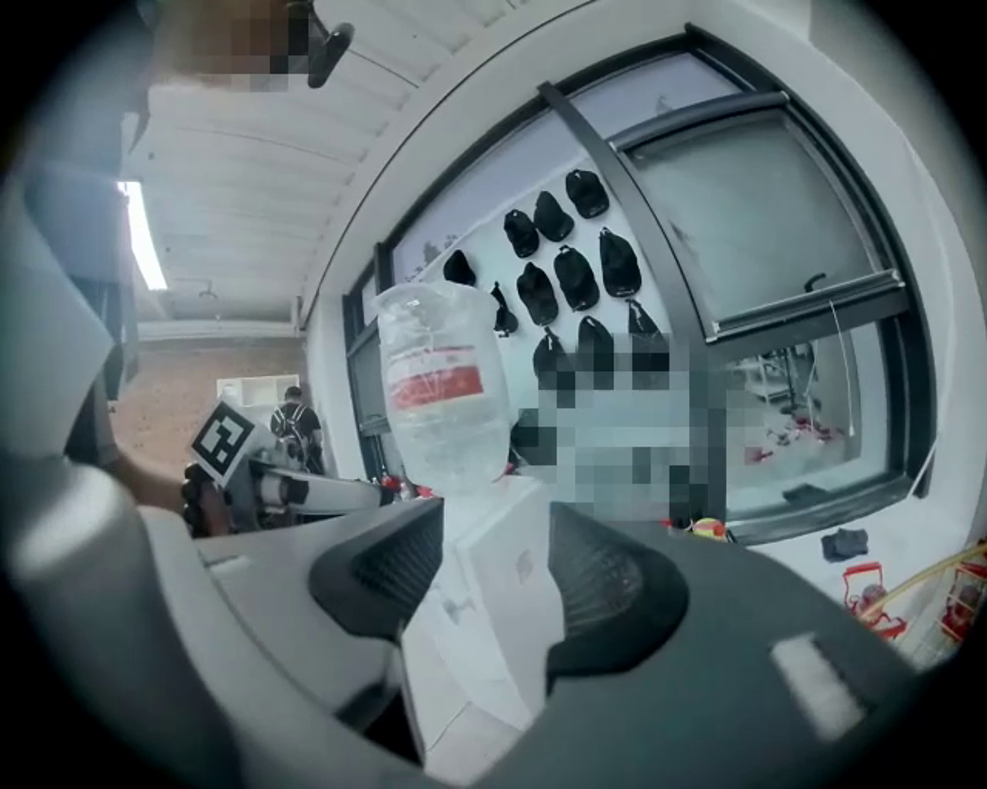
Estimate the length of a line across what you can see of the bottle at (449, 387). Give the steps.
Actual size ≈ 25.2 cm
Edges: (386, 394), (504, 382)
Size in the image = sqrt((504 - 386)^2 + (394 - 382)^2) = 119 px
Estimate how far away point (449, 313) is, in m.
0.421
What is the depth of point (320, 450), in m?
2.020
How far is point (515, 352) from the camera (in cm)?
106.5
